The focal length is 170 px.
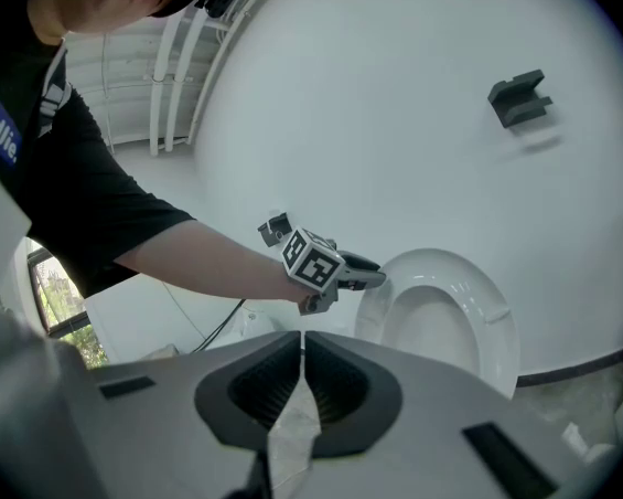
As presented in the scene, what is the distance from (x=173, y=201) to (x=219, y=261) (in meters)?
1.806

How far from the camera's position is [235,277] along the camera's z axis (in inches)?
9.13

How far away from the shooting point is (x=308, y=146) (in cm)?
66.5

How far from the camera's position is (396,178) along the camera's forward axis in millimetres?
504

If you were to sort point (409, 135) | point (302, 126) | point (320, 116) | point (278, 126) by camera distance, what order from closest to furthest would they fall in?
point (409, 135), point (320, 116), point (302, 126), point (278, 126)

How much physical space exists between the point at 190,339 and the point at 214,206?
1303 millimetres

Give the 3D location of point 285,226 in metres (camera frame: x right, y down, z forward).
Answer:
(-0.141, -0.122, 0.881)

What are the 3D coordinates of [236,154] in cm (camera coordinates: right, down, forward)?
(-51.4, -66.7, 99.8)

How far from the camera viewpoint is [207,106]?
1.090 metres

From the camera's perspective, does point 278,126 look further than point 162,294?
No

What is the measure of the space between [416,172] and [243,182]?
1013 millimetres

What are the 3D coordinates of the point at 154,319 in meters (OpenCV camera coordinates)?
(-1.373, 0.630, 1.060)

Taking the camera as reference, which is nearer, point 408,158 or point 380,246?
point 408,158

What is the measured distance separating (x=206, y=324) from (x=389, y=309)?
1645 millimetres

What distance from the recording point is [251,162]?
929mm

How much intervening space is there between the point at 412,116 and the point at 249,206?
3.316 ft

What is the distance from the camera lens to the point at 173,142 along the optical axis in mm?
1330

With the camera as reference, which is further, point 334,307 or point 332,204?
point 334,307

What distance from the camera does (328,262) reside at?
0.810 feet

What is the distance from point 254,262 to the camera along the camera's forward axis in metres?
0.251

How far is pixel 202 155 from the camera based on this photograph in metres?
1.374

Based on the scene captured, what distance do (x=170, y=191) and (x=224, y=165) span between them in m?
0.828

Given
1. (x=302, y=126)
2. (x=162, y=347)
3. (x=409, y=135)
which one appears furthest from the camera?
(x=162, y=347)
